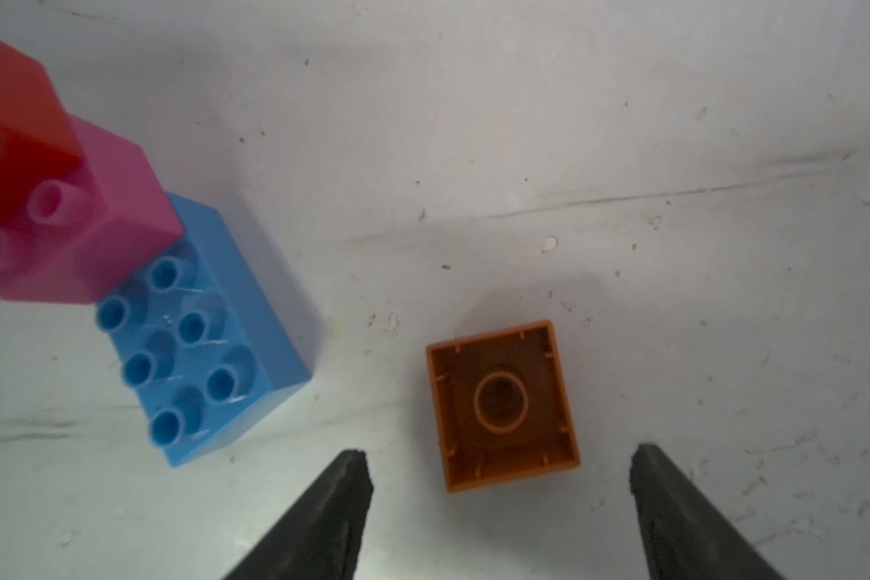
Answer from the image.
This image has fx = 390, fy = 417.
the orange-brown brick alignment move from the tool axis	right by 1 millimetre; up by 13 millimetres
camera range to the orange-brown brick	102 millimetres
